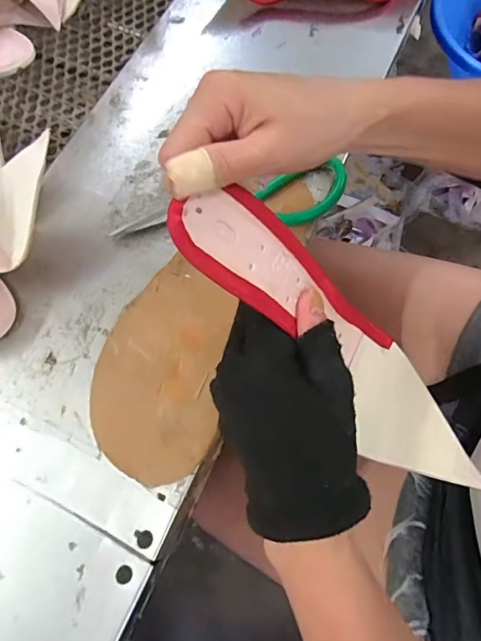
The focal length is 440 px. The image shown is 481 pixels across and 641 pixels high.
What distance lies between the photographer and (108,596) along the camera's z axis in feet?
1.048

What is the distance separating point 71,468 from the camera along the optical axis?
0.337 m

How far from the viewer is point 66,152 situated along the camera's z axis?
1.267 feet

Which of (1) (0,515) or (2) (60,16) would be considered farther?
(2) (60,16)

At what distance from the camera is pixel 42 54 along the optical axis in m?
0.443

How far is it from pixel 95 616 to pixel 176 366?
15.7 centimetres

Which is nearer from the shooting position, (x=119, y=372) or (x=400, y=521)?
(x=119, y=372)

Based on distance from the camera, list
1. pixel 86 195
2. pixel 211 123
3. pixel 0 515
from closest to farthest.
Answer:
pixel 211 123 < pixel 0 515 < pixel 86 195

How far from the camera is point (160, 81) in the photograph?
391mm

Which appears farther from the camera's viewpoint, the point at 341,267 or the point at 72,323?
the point at 341,267

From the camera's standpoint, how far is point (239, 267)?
0.215 meters

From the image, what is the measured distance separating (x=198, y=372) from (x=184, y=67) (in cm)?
28.6

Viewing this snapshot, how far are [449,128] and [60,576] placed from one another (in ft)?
1.221

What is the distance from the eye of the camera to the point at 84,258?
14.30 inches

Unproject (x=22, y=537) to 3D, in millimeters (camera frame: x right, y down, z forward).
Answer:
(-142, 138, 332)

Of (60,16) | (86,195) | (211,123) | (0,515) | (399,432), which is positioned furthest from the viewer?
(60,16)

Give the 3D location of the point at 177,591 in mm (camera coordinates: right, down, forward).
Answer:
(-117, 523, 983)

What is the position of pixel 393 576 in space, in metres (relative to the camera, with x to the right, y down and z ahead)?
(0.134, 0.213, 0.402)

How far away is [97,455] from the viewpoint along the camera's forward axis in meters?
0.337

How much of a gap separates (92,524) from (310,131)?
29.2 centimetres

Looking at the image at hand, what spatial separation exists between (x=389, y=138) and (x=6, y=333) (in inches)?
12.22

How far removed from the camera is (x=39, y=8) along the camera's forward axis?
43.0 cm

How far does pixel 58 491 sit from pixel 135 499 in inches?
2.14
